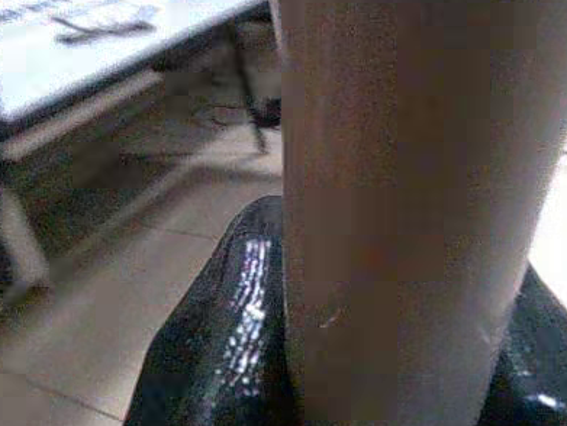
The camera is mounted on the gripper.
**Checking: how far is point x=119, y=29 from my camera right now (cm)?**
74.3 cm from the camera.

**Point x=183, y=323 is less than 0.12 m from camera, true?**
Yes.

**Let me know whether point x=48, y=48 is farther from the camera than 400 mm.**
Yes.

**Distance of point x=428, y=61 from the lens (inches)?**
It's roughly 1.8 in from the lens.

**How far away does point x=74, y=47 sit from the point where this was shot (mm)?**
Estimated at 707 mm.

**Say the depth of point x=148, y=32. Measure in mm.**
I'd say 706 mm.

